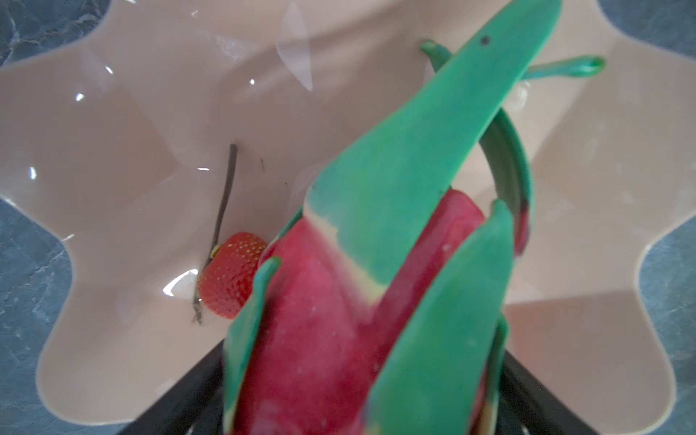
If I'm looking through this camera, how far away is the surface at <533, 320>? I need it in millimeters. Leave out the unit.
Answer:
120
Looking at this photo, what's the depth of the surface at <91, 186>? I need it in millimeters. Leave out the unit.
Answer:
97
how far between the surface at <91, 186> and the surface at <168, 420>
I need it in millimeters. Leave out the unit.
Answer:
89
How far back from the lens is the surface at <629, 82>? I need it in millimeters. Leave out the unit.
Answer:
79
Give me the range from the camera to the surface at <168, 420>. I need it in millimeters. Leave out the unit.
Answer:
60
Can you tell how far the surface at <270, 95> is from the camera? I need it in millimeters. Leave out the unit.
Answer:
117
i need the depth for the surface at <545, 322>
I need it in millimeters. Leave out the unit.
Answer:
116
